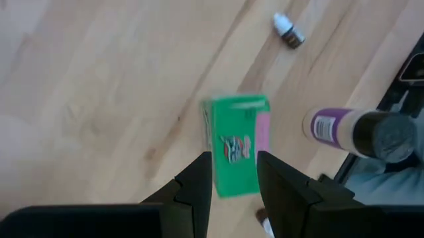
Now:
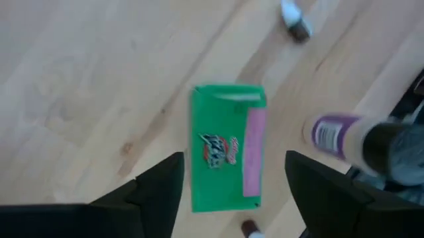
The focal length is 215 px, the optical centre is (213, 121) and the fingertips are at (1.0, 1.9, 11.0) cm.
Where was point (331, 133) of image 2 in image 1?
[327, 126]
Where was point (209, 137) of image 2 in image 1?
[227, 139]
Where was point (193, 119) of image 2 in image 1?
[213, 125]
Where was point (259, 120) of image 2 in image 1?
[265, 121]
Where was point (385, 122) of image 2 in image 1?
[372, 112]
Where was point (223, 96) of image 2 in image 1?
[235, 106]
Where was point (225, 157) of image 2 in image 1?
[241, 153]
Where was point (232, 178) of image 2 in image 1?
[248, 169]
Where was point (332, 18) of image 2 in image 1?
[320, 24]
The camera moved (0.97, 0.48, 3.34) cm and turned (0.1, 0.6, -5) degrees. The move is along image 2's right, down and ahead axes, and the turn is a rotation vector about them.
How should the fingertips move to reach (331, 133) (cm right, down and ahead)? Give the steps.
Same point in image 1: (327, 126)
Lens distortion: small
Without the rotation = (327, 126) rotated by (-0.1, -0.6, 5) degrees = (323, 136)
Shift in x = 323 - 331 = -8 px, too small to triangulate
Depth by eye: about 20.7 cm
Right of the camera = (x - centre x) * depth / focal length = (331 - 213) * 20.7 / 215 = 11.4 cm
Down from the camera = (y - centre y) * depth / focal length = (133 - 121) * 20.7 / 215 = 1.2 cm
From the fingertips = (right, down, depth) - fingertips = (11.4, 1.2, 20.7) - (1.0, 1.9, 11.0) = (10.4, -0.7, 9.7) cm
Between the fingers? no
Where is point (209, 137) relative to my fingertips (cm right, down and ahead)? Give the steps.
Same point in image 1: (227, 139)
Lens distortion: small
Without the rotation = (227, 139) rotated by (-0.1, -0.6, 5) degrees = (223, 140)
Shift in x = 223 - 209 = 14 px
Pixels from centre = 223 - 213 = 10 px
Depth = (focal length * move right - pixels from centre * move ahead) / shift = (215 * 0.97 - 10 * 3.34) / 14 = (208.55 - 33.4) / 14 = 175.15 / 14 = 12.5 cm
Right of the camera = (x - centre x) * depth / focal length = (209 - 213) * 12.5 / 215 = -0.2 cm
Down from the camera = (y - centre y) * depth / focal length = (137 - 121) * 12.5 / 215 = 0.9 cm
From the fingertips = (right, down, depth) - fingertips = (-0.2, 0.9, 12.5) - (1.0, 1.9, 11.0) = (-1.2, -1.0, 1.5) cm
Between the fingers? no
